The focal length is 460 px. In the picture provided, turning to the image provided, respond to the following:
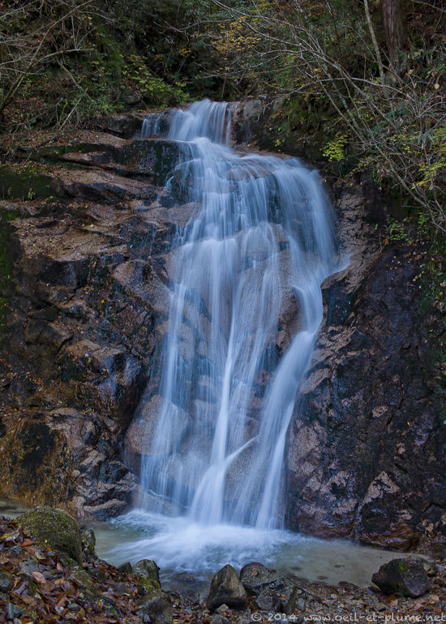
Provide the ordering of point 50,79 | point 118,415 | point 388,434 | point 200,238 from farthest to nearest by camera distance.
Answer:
1. point 50,79
2. point 200,238
3. point 118,415
4. point 388,434

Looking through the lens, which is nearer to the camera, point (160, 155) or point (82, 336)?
point (82, 336)

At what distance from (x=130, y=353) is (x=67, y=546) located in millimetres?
3906

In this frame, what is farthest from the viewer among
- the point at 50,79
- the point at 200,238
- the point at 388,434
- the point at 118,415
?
the point at 50,79

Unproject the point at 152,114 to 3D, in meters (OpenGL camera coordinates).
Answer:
(-1.78, 5.02, -11.62)

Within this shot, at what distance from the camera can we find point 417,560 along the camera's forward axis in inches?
175

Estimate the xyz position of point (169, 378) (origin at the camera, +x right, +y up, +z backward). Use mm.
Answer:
(-849, -1069, -7297)

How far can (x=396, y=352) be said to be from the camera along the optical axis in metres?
6.18

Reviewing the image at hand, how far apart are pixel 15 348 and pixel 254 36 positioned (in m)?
9.20

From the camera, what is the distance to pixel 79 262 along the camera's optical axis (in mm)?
7672

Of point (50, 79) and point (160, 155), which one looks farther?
point (50, 79)

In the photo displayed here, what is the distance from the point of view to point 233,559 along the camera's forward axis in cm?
518

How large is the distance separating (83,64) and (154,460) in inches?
420

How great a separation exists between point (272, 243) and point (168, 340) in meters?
2.64

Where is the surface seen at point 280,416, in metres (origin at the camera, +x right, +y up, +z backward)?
(0.84, -1.54, -6.71)

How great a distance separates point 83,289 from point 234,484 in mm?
3944

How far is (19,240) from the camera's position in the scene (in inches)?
309

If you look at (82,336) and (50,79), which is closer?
(82,336)

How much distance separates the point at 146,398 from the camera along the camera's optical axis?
717 centimetres

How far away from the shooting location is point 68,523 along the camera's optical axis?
372 cm

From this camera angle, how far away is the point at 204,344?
754 centimetres

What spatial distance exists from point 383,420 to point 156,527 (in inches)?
131

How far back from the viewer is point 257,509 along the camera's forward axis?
6191mm
